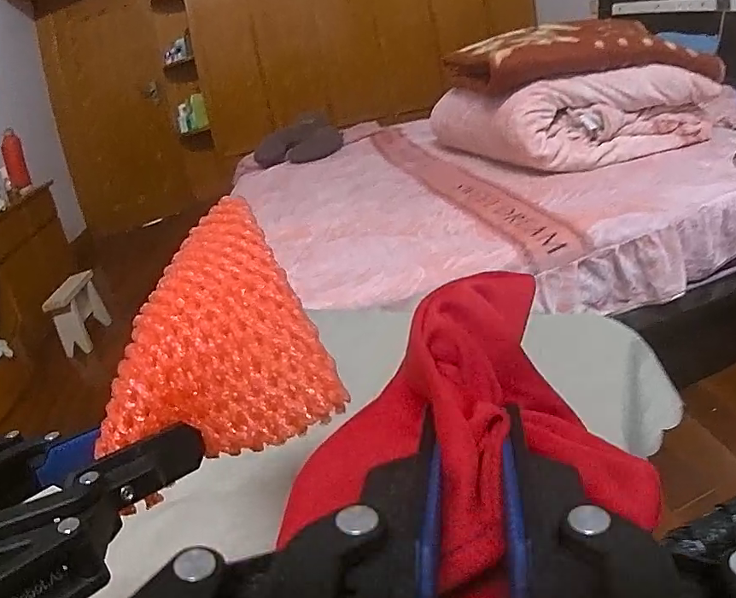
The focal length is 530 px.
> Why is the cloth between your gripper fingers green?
It's not green; it's red.
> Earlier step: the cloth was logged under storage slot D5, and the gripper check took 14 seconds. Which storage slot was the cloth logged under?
The cloth was logged under storage slot D5.
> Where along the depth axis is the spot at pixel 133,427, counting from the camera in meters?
~0.17 m
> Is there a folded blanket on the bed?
Yes, there is.
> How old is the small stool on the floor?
I can't tell the stool's age from the photo.
